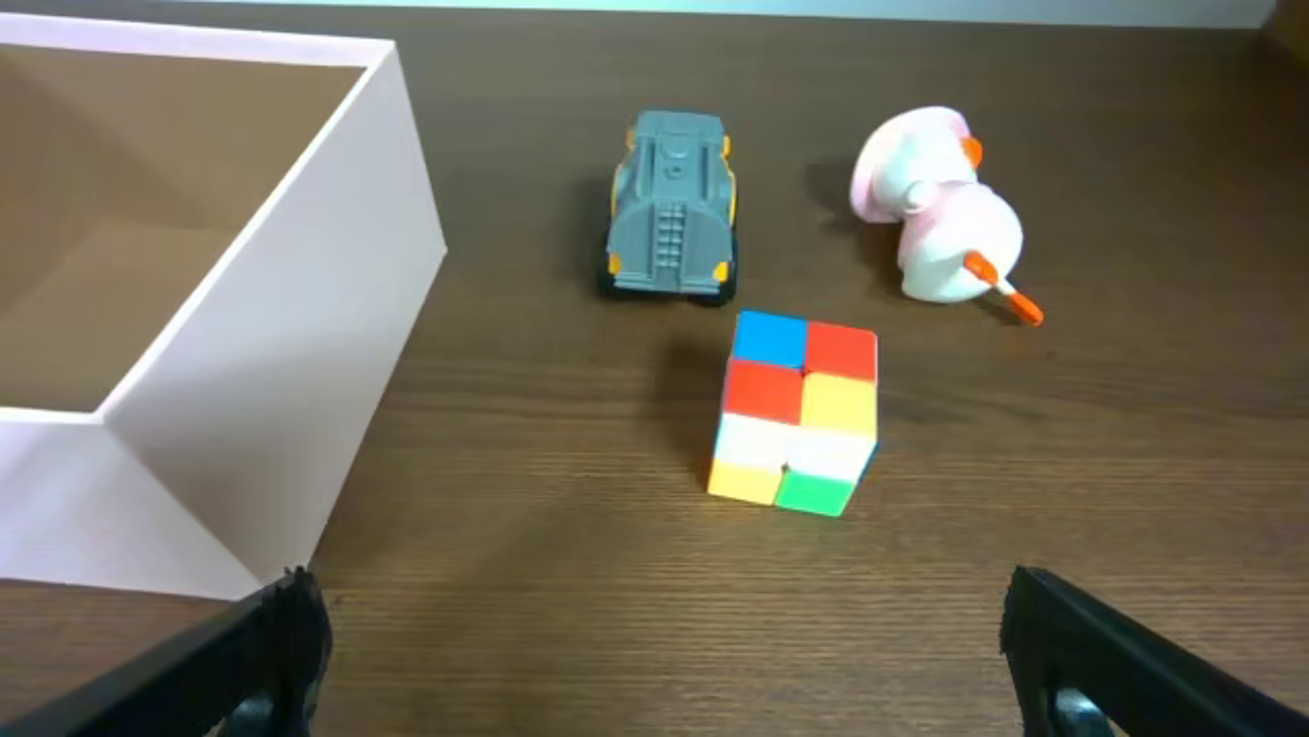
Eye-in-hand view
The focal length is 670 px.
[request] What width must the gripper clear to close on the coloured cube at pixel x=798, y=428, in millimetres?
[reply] 48 millimetres
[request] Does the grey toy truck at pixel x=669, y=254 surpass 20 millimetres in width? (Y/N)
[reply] Y
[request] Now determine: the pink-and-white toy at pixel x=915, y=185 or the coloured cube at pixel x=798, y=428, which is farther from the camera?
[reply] the pink-and-white toy
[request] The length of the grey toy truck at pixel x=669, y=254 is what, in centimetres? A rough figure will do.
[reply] 8 centimetres
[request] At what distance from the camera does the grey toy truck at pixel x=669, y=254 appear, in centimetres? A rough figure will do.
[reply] 28 centimetres
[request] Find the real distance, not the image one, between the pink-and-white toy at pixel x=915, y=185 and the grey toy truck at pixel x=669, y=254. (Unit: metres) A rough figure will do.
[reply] 0.13 metres
